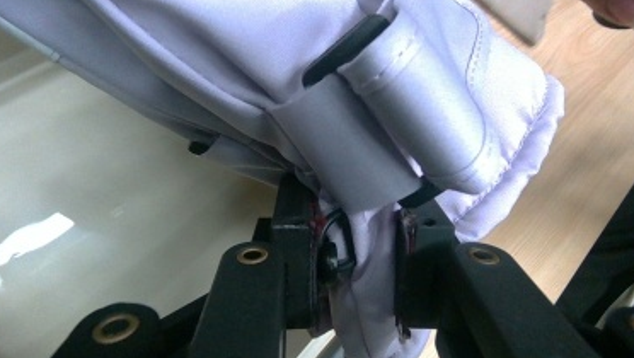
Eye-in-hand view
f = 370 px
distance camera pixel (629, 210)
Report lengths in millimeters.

379

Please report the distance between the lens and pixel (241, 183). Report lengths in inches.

9.7

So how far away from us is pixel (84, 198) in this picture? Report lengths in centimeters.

21.6

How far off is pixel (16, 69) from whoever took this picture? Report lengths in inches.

9.1

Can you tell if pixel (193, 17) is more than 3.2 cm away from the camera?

yes

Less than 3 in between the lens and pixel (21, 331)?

no

